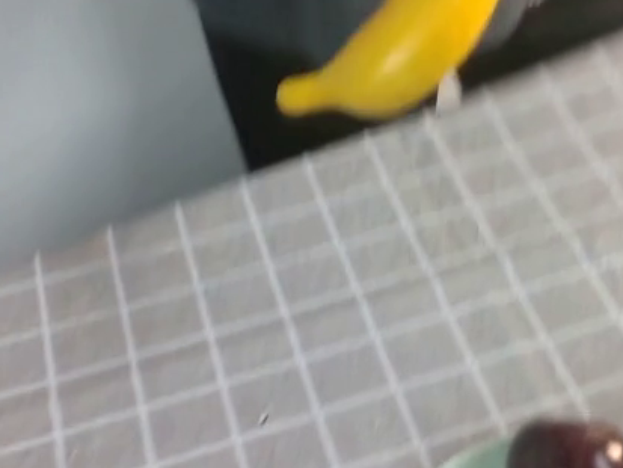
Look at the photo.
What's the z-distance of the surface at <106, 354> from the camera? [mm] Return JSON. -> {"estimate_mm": 572}
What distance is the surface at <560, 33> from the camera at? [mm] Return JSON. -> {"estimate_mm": 756}
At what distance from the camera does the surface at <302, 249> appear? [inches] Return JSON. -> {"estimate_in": 24.0}
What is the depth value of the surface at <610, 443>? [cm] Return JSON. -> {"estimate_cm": 43.5}
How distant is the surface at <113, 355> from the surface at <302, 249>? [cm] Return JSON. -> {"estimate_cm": 13.8}
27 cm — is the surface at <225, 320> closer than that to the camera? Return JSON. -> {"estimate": false}
